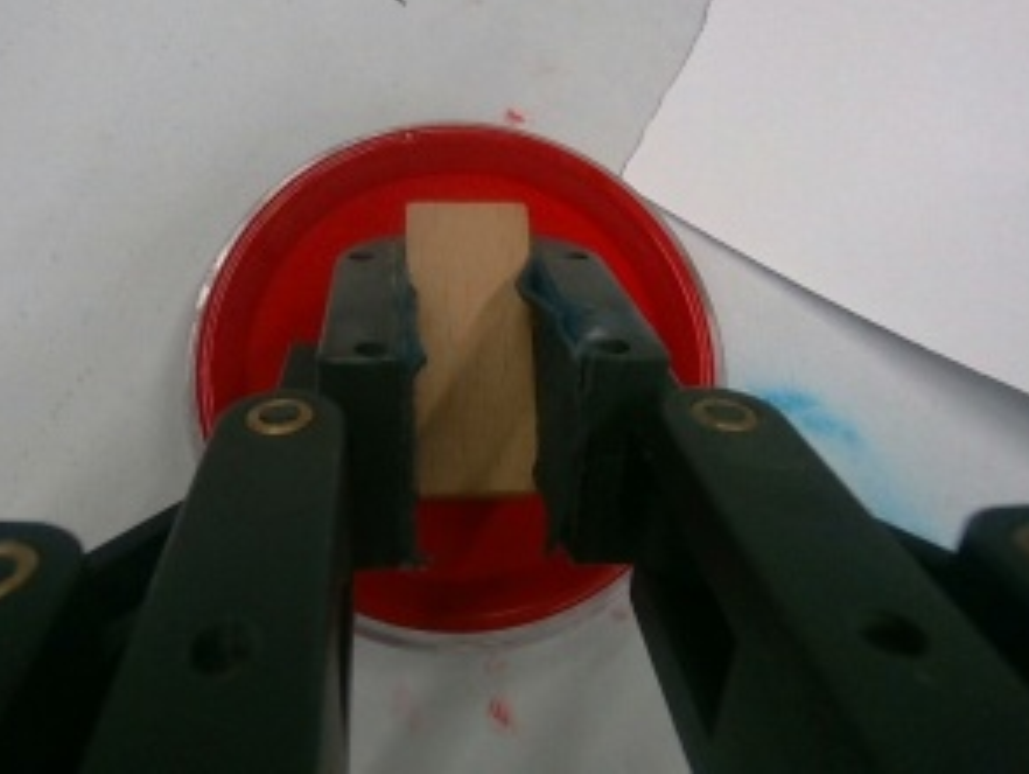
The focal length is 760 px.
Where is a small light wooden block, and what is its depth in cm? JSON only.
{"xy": [467, 239], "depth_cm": 10.3}
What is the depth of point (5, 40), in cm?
14.0
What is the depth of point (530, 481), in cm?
9.9
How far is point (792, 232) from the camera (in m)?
0.132
